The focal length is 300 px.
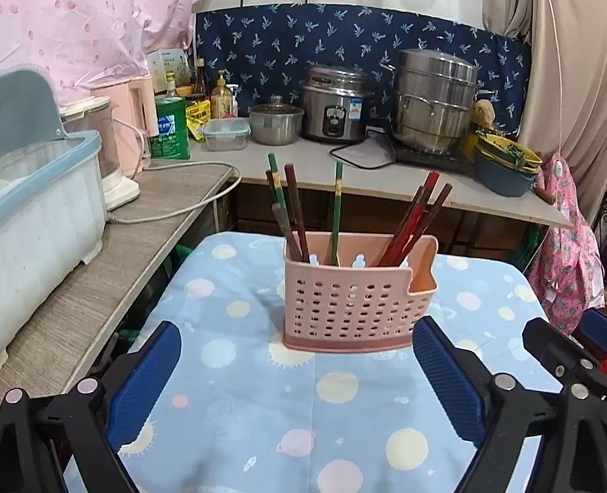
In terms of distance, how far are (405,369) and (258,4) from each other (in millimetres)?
1397

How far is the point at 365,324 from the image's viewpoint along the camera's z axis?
0.36 meters

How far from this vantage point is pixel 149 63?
33.91 inches

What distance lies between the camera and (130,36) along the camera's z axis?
2.140 feet

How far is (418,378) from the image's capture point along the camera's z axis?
348mm

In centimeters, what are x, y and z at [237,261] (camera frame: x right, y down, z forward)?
(-11.8, 2.7, 52.8)

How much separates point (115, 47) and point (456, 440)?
1.11m

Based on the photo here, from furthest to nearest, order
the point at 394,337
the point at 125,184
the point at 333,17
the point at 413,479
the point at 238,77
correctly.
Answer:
the point at 238,77 → the point at 333,17 → the point at 125,184 → the point at 394,337 → the point at 413,479

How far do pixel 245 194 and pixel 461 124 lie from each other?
715mm

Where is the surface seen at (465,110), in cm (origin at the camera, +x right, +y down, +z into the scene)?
(50.7, -41.5, 77.5)

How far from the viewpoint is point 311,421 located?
302mm

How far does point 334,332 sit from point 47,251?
0.38 metres

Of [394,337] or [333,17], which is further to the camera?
[333,17]

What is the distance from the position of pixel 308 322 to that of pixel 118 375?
0.30m

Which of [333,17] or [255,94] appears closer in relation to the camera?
[333,17]

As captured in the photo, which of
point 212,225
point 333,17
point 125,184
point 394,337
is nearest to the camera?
point 394,337

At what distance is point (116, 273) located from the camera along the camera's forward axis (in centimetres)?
38.6

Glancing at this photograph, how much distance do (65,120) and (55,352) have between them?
16.54 inches

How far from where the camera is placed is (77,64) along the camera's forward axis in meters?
0.49

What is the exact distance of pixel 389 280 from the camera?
1.030 feet

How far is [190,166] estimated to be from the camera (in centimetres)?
70.9

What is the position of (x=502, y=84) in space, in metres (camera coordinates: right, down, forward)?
(0.817, -0.645, 0.901)

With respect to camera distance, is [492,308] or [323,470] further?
[492,308]
